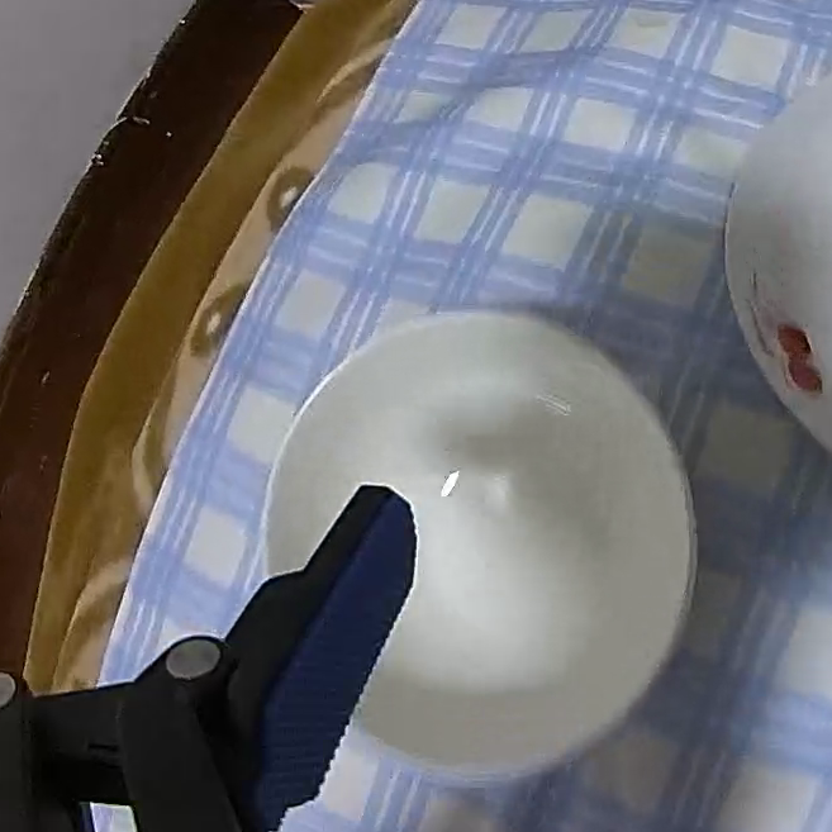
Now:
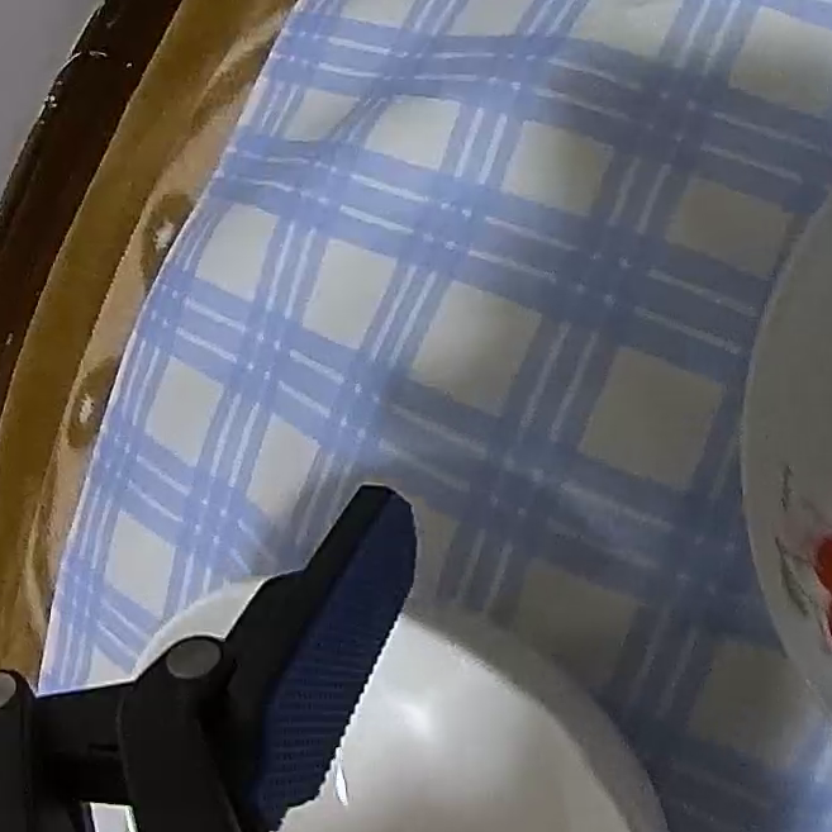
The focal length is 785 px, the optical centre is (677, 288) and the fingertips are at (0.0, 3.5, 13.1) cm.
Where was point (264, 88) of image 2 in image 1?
[372, 93]
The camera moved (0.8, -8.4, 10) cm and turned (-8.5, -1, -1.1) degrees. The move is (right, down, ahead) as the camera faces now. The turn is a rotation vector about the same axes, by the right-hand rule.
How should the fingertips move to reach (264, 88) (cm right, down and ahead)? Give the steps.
In image 1: (372, 93)
Lens distortion: large, but it mostly cancels out here
Without the rotation = (372, 93) rotated by (8.5, 1, 1.1) degrees = (378, -41)
Shift in y = -41 - 88 = -129 px
Pixels from centre = -41 - 288 = -329 px
Depth = (focal length × move down - pixels from centre × move ahead) / shift = (785 × (-8.4) - (-329) × 10) / (-129) = (-6594 - (-3290)) / (-129) = -3304 / (-129) = 25.6 cm
Right of the camera ≈ -15.4 cm
Down from the camera ≈ -7.5 cm
Offset = (right, down, depth) - fingertips = (-15.4, -7.5, 25.6) - (0.0, 3.5, 13.1) = (-15.4, -11.0, 12.5) cm
Would closing now pinch that exact spot? no
